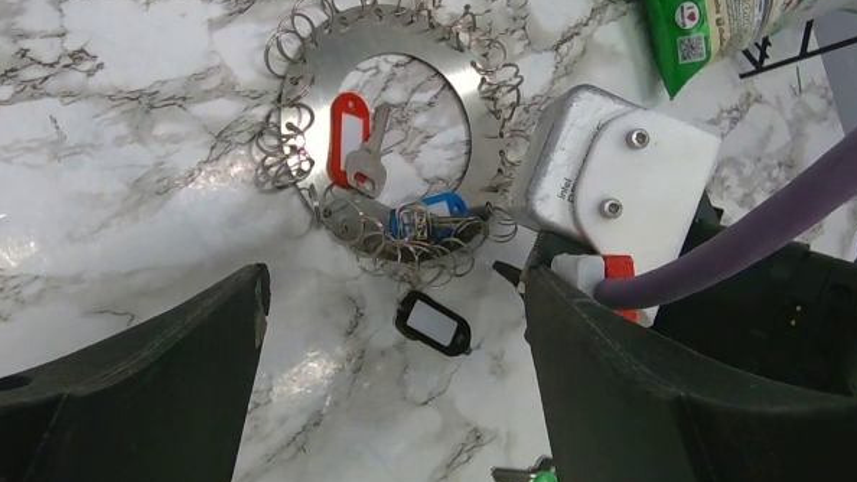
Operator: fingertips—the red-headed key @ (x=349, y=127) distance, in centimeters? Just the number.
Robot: 15.2
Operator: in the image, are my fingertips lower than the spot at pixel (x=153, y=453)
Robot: no
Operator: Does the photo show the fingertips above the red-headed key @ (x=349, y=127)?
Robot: no
